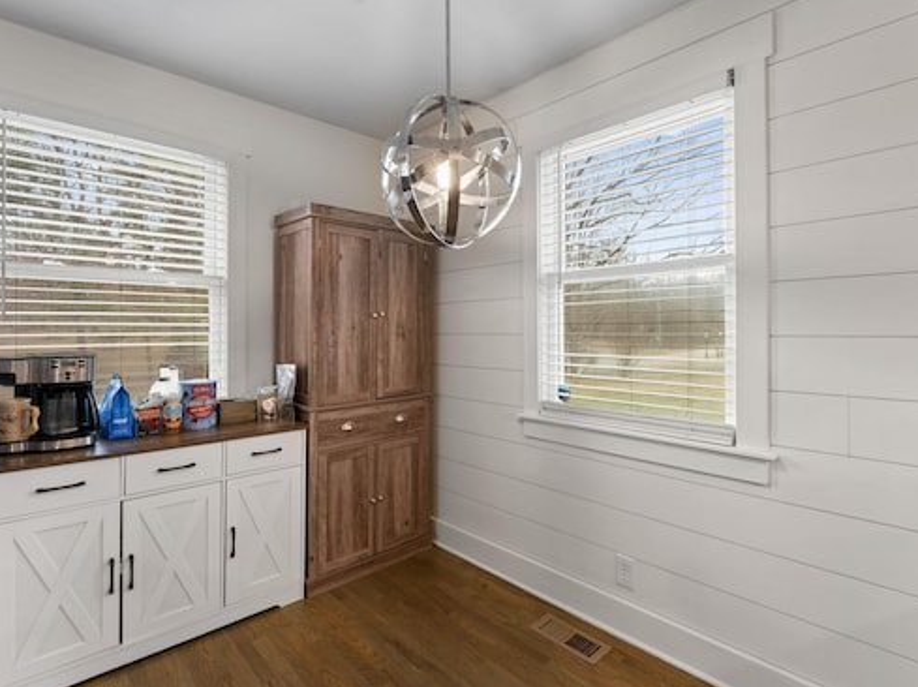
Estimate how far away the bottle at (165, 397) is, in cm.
251.3
